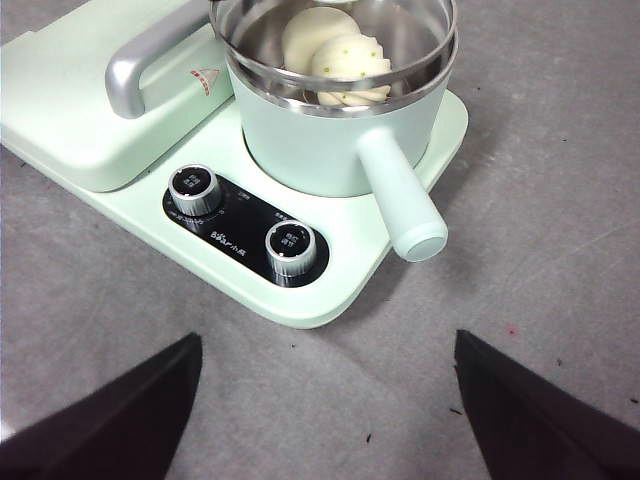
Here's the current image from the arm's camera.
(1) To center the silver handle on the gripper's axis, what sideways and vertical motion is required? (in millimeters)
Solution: Left: 137 mm; up: 71 mm
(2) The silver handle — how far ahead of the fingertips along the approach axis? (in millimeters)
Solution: 228 mm
